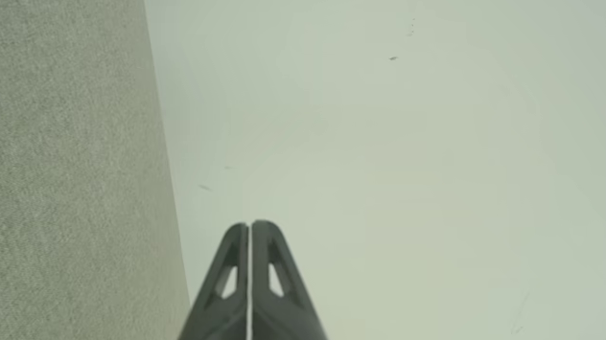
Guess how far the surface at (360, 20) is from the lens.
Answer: The camera is 436 mm from the surface at (360, 20).
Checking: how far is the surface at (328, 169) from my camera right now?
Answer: I'd estimate 479 mm.
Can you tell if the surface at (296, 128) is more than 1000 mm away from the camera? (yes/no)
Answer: No.
